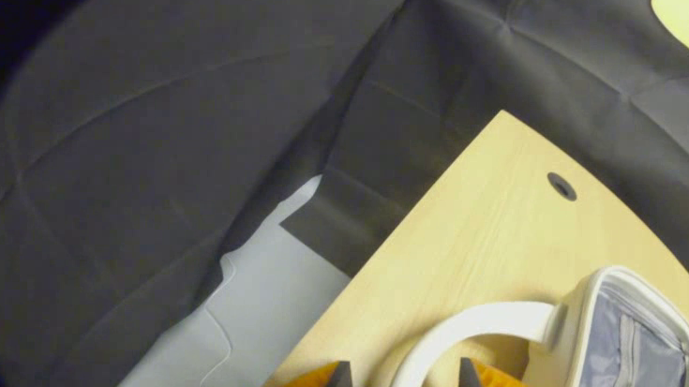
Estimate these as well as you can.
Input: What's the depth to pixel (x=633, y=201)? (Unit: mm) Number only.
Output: 550
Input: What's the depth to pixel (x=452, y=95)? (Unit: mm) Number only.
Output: 817
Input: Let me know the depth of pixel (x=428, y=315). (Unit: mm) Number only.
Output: 194
